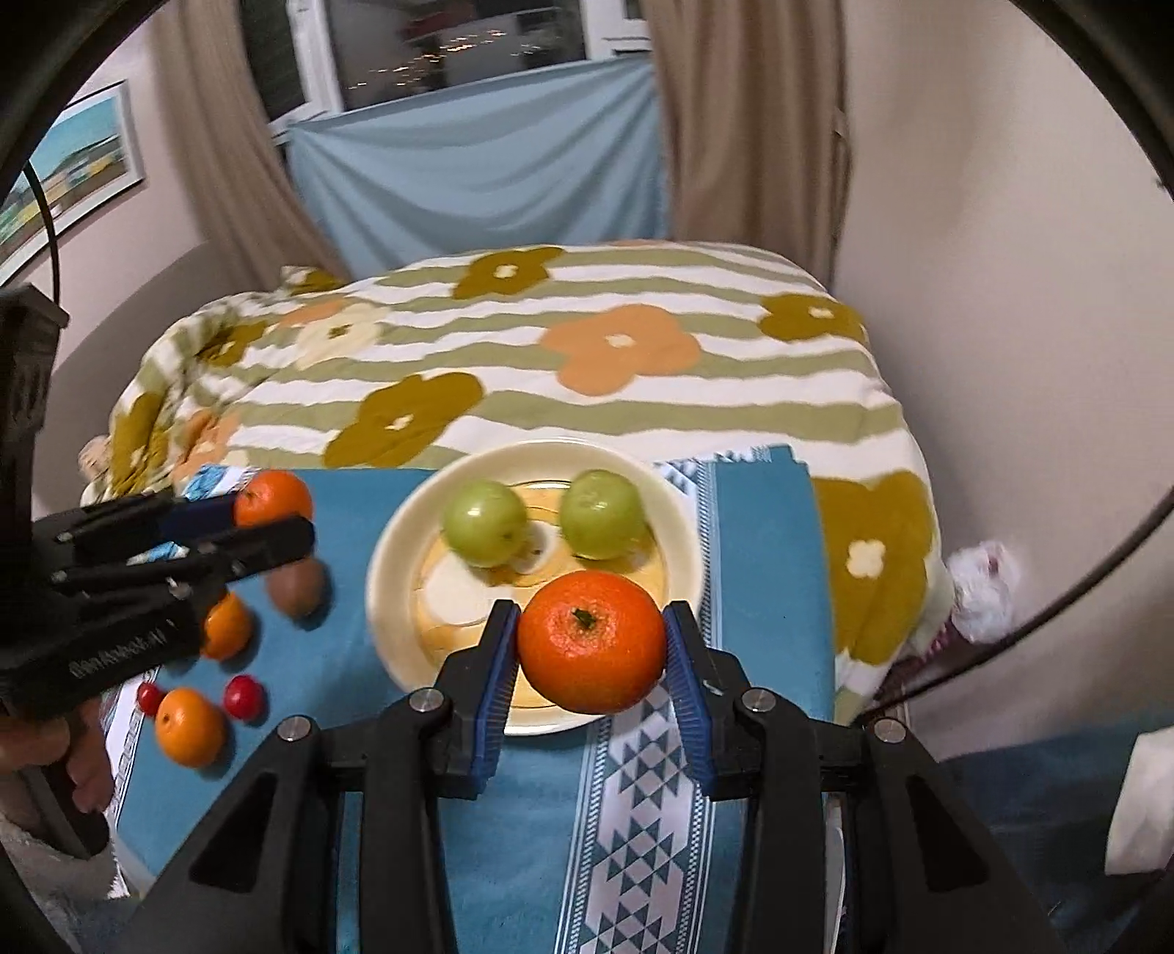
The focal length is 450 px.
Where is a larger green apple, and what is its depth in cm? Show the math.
Position in the image: (601, 511)
Opposite edges: (590, 470), (612, 558)
Apparent span = √((612 − 590)² + (558 − 470)²) = 91 px
Real span ≈ 5.3 cm
Depth = focal length × real span / apparent span = 450 × 5.3 / 91 = 26.2 cm
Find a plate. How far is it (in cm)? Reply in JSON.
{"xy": [430, 604], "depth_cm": 27.3}
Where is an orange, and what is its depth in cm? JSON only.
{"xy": [588, 630], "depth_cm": 10.2}
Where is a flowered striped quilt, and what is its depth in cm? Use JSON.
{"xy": [646, 349], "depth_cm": 75.6}
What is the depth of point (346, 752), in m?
0.066
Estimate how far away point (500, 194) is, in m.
1.213
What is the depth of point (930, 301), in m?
0.642
